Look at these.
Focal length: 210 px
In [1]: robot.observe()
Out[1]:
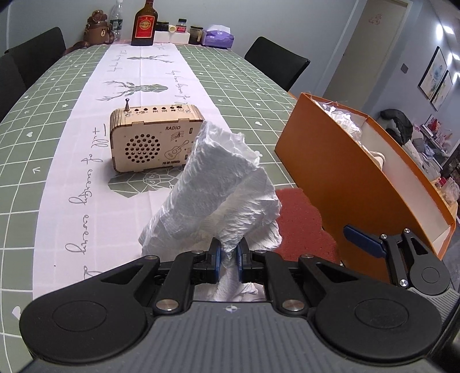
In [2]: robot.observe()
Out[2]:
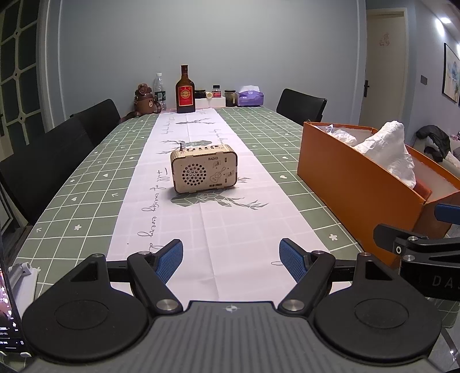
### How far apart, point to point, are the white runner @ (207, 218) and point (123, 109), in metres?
about 1.084 m

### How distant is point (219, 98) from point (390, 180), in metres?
about 1.059 m

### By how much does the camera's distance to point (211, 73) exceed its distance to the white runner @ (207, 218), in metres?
about 0.769 m

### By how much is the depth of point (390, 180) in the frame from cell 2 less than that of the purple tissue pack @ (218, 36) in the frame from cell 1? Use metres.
0.638 m

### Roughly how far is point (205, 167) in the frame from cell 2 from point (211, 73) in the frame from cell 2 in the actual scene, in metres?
about 0.970 m

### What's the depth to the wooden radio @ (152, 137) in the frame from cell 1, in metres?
about 0.223 m

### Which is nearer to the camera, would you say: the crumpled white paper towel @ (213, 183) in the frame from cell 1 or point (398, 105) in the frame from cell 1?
the crumpled white paper towel @ (213, 183) in the frame from cell 1

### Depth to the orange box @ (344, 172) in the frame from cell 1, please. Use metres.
about 0.235 m

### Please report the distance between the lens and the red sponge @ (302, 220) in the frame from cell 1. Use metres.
about 0.229 m

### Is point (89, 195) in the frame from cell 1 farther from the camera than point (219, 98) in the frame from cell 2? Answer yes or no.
no

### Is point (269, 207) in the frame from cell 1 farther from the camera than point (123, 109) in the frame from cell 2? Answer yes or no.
no

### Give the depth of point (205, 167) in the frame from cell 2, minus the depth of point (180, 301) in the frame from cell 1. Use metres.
0.302 m

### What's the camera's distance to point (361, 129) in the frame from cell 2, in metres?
about 0.425 m

